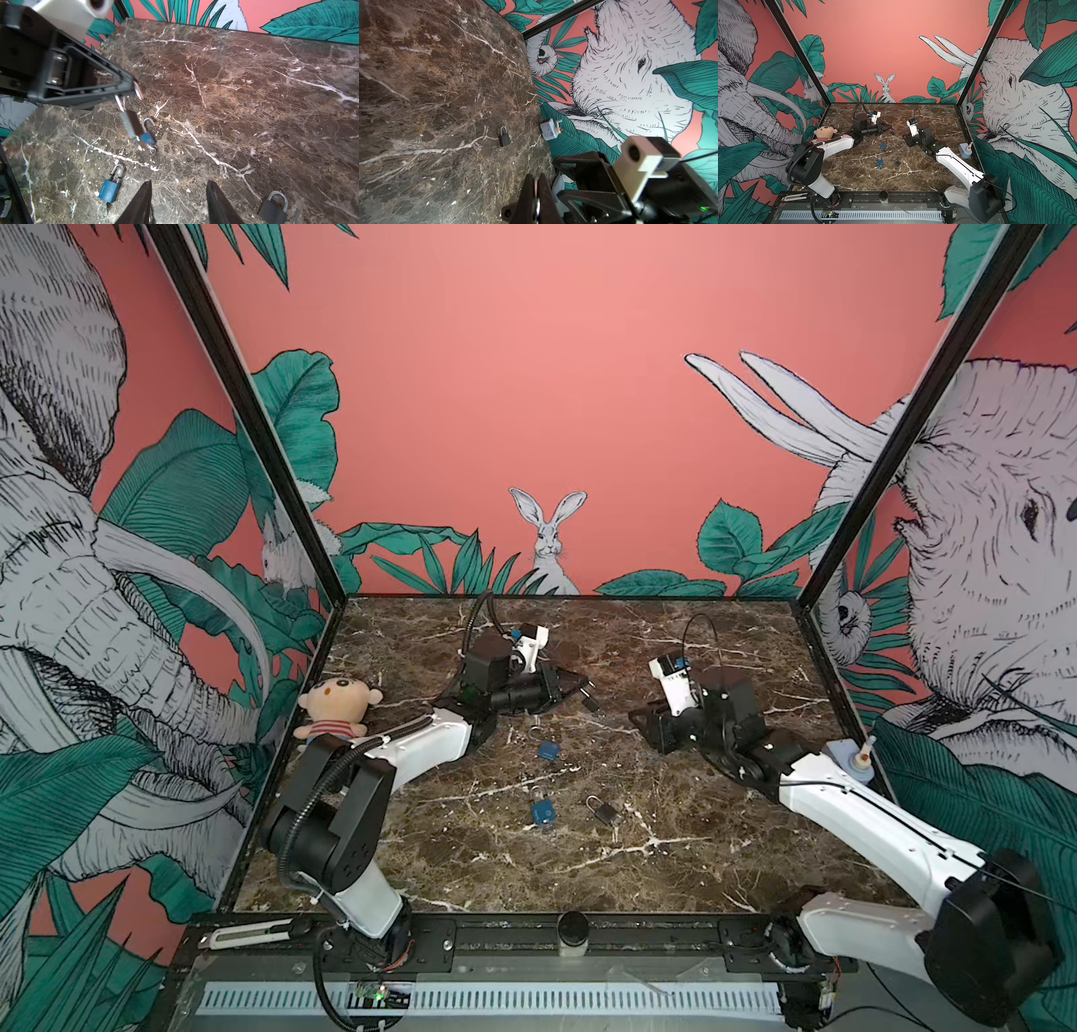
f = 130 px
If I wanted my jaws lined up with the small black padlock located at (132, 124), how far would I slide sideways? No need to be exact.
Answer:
43 mm left
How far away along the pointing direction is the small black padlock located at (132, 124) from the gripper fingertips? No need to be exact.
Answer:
~46 mm
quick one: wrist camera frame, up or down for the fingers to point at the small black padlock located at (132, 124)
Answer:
Up
